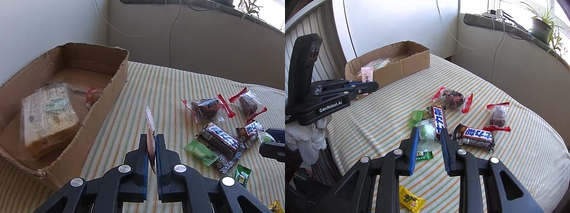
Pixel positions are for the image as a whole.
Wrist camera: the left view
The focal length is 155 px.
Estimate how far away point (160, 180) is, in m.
0.073
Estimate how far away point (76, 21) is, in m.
0.373
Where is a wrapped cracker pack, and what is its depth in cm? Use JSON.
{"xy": [50, 117], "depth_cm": 16.2}
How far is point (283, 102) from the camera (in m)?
0.333
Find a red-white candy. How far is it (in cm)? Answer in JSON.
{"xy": [93, 95], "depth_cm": 24.0}
